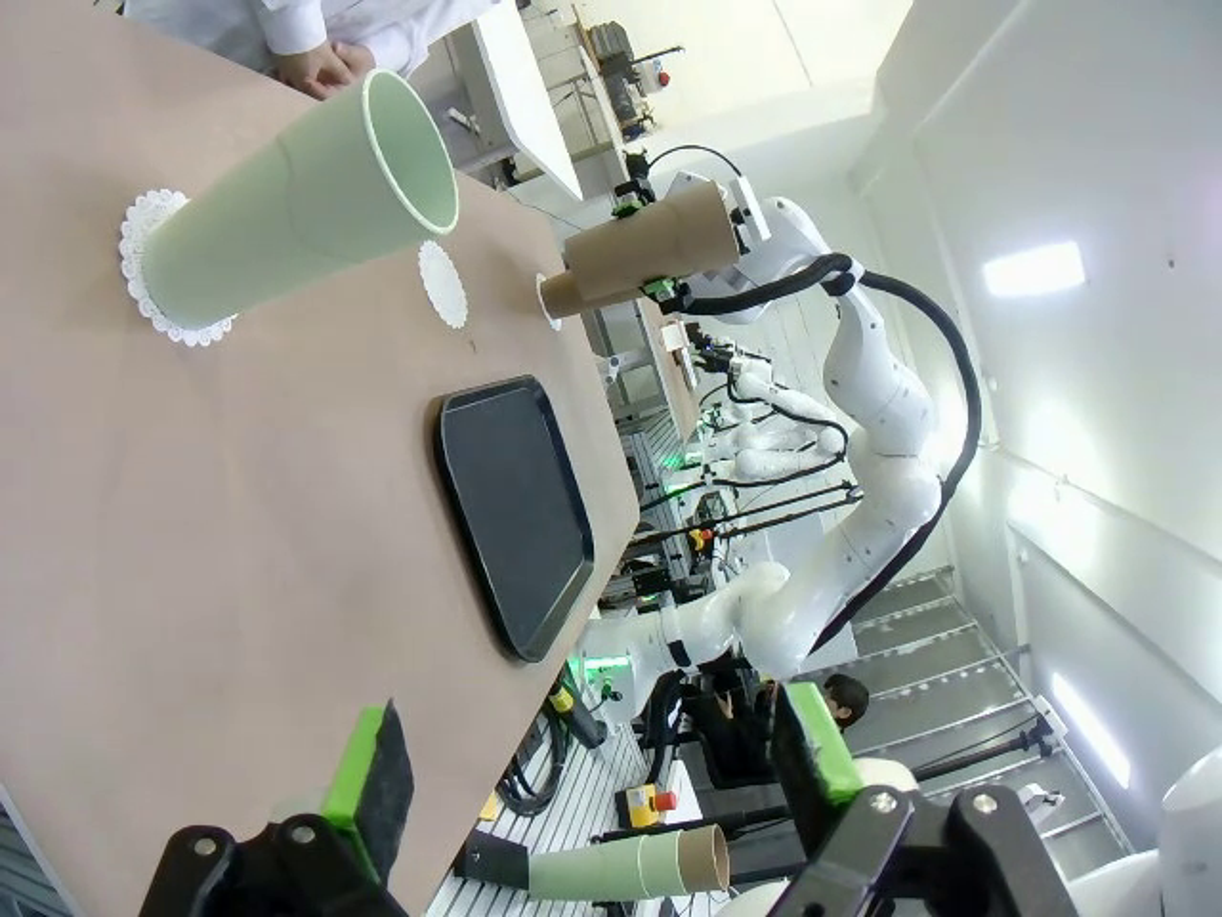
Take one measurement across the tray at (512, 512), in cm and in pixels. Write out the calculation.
True size ≈ 28.2 cm
Opposite edges: (478, 389), (559, 632)
Size in pixels = sqrt((559 - 478)^2 + (632 - 389)^2) = 256 px
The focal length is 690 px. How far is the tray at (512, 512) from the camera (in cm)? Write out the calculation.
Depth = focal length * true size / size in pixels = 690 * 28.2 / 256 = 76.0 cm
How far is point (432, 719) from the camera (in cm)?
46.7
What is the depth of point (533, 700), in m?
0.655
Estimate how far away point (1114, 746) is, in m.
2.882
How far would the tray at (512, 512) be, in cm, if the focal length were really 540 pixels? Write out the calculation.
Depth = focal length * true size / size in pixels = 540 * 28.2 / 256 = 59.5 cm
